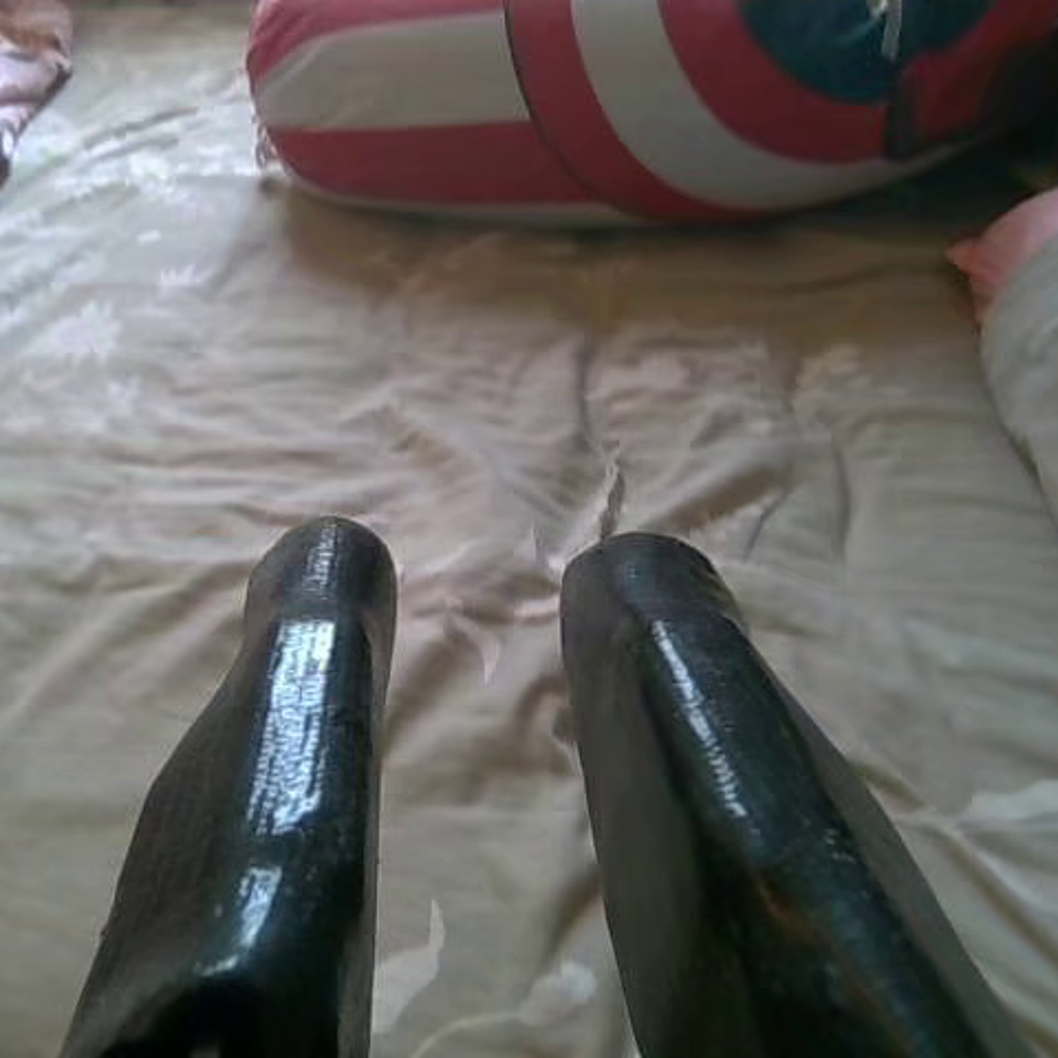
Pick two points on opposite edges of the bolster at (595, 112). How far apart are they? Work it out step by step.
True size ≈ 59.5 cm
Endpoints: (256, 112), (1028, 112)
Size in the image = 1028 - 256 = 772 px
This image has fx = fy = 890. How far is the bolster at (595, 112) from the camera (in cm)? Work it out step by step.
Depth = focal length · true size / size in the image = 890 · 59.5 / 772 = 68.6 cm
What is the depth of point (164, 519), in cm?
52.2
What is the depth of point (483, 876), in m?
0.345
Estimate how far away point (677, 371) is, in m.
0.602
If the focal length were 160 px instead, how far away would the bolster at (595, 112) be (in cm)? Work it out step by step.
Depth = focal length · true size / size in the image = 160 · 59.5 / 772 = 12.3 cm
